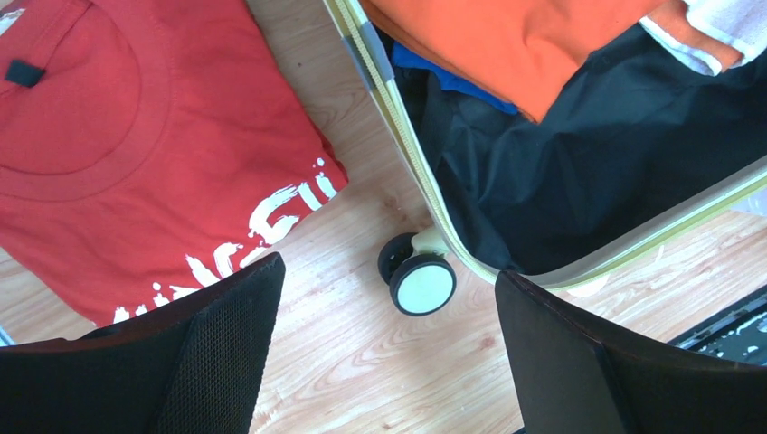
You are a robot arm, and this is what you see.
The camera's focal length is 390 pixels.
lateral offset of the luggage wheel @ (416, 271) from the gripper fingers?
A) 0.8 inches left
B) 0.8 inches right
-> B)
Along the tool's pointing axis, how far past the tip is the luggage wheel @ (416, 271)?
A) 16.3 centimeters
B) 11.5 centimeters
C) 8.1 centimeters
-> C)
